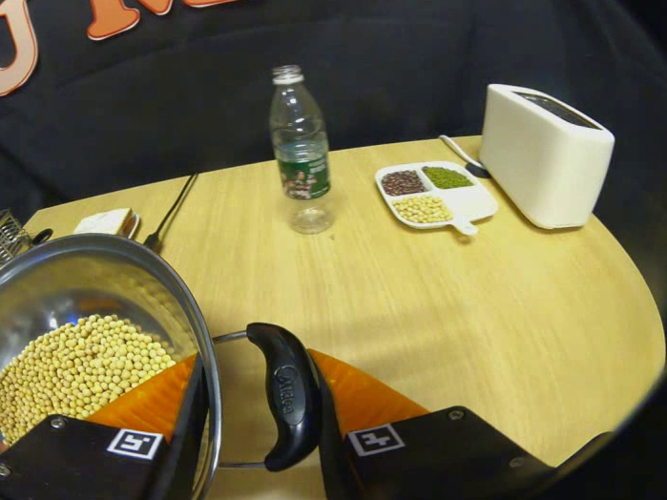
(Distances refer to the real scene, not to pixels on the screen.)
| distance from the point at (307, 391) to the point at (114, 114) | 68cm |
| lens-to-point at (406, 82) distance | 55cm |
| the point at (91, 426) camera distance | 5cm |
